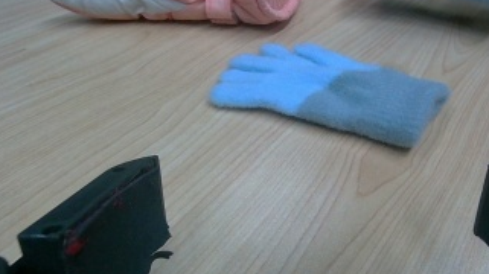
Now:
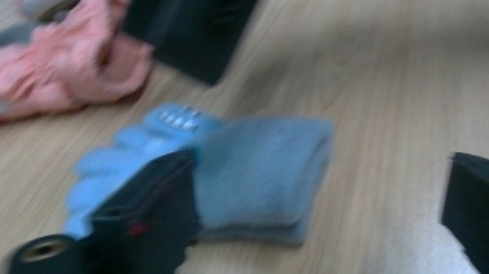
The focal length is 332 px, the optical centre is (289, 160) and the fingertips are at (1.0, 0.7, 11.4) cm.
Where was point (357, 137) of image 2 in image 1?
[472, 97]
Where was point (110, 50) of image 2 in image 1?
out of view
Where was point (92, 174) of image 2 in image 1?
[235, 66]
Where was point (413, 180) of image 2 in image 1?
out of view
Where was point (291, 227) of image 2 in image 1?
[403, 147]
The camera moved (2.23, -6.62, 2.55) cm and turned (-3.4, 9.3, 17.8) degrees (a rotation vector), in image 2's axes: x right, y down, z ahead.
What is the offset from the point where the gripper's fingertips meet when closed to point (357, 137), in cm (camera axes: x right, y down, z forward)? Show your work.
Same point in image 1: (472, 97)
Lens distortion: small
With the camera's turn undone = (472, 97) rotated by (3.4, -9.3, -17.8) degrees = (381, 39)
Parallax in y = 39 - 137 = -98 px
Pixels from centre = 39 - 160 = -121 px
Depth = (focal length * move down - pixels from centre * move ahead) / parallax = (332 * (-6.62) - (-121) * 2.55) / (-98) = (-2197.84 - (-308.55)) / (-98) = -1889.29 / (-98) = 19.3 cm
Right of the camera = (x - centre x) * depth / focal length = (357 - 289) * 19.3 / 332 = 4.0 cm
Down from the camera = (y - centre y) * depth / focal length = (137 - 160) * 19.3 / 332 = -1.3 cm
Offset = (right, down, depth) - fingertips = (4.0, -1.3, 19.3) - (1.0, 0.7, 11.4) = (3.0, -2.0, 7.9) cm
Would closing now pinch that exact spot? no
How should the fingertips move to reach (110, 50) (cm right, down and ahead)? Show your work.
Same point in image 1: out of view, so can't triangulate
Estimated depth ≈ 21.8 cm
Right of the camera ≈ -11.9 cm
Down from the camera ≈ -7.3 cm
Offset = (right, down, depth) - fingertips = (-11.9, -7.3, 21.8) - (1.0, 0.7, 11.4) = (-12.9, -8.0, 10.4) cm
Would closing now pinch that exact spot? no
